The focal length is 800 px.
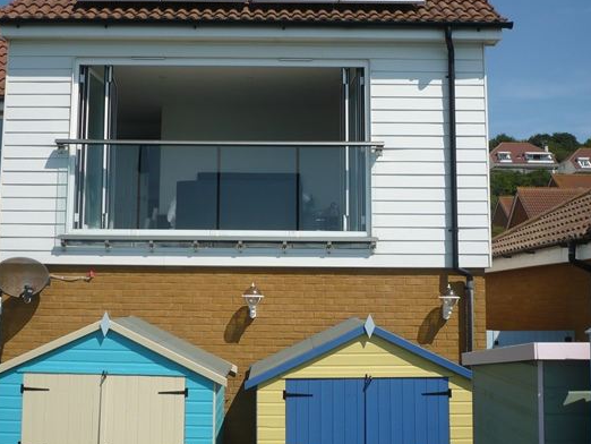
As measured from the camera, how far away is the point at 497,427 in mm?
6613

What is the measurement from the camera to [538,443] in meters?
5.47

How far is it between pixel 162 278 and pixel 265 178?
1824 millimetres

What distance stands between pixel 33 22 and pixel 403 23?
4737 millimetres

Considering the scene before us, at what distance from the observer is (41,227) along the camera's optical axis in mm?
10073

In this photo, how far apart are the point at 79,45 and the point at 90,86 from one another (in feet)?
1.79

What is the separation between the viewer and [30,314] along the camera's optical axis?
32.7ft

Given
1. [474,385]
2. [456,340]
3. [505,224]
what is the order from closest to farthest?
[474,385]
[456,340]
[505,224]

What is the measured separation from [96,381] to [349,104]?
4.88 metres

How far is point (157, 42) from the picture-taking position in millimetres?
10388

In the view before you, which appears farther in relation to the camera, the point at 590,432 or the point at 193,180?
the point at 193,180

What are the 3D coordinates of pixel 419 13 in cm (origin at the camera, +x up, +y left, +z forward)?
(276, -164, 1051)

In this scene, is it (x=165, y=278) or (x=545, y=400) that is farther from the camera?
(x=165, y=278)

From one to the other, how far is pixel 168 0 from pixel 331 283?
4.29m

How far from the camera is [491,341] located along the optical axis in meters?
11.6

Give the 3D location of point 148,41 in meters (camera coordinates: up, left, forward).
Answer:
(2.36, 1.92, 10.36)

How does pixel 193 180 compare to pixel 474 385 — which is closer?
pixel 474 385

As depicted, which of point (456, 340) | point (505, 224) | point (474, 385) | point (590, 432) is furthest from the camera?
point (505, 224)

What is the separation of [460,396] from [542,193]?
116 feet

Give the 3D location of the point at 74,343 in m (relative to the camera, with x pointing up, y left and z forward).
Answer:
(-1.30, 2.37, 8.53)

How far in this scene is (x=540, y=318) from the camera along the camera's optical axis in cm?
1339

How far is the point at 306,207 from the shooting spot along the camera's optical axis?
10.3 metres

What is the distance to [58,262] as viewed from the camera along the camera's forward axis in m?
10.0
